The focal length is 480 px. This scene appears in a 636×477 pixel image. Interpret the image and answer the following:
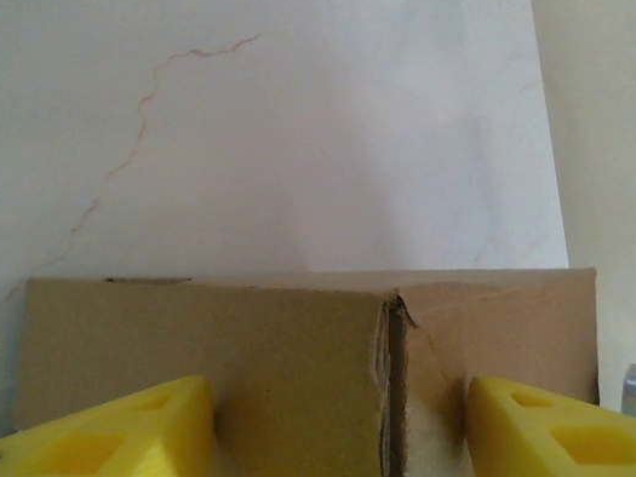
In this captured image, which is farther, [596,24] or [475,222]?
[596,24]

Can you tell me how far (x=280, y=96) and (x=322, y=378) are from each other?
22.1 centimetres

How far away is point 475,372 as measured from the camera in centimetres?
10.0

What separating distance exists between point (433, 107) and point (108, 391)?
32.6 centimetres

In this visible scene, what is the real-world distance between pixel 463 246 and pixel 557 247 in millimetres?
200

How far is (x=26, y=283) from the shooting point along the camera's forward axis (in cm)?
18.5

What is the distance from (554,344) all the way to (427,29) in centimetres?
31.7

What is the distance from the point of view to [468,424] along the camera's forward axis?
0.093 m

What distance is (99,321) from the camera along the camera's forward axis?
0.469 ft

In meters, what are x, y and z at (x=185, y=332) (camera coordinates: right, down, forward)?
(-0.031, 0.022, 0.113)

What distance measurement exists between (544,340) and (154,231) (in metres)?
0.167

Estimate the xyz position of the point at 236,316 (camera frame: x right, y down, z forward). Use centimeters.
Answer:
(-1.7, 1.6, 10.1)

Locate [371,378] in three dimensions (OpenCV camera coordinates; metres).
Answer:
(0.009, 0.023, 0.077)

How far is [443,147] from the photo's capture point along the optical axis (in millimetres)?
388

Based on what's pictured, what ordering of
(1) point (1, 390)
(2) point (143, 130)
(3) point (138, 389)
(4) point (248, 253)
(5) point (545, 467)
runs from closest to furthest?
1. (5) point (545, 467)
2. (3) point (138, 389)
3. (1) point (1, 390)
4. (2) point (143, 130)
5. (4) point (248, 253)

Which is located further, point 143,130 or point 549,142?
point 549,142

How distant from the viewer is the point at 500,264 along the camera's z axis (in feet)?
1.436

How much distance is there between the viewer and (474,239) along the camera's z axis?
16.12 inches

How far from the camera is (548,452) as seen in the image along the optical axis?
6.3cm

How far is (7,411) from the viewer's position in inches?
7.07

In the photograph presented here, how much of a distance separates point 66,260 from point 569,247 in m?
0.595

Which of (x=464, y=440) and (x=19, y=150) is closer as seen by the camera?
(x=464, y=440)

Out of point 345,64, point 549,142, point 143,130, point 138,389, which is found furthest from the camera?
point 549,142
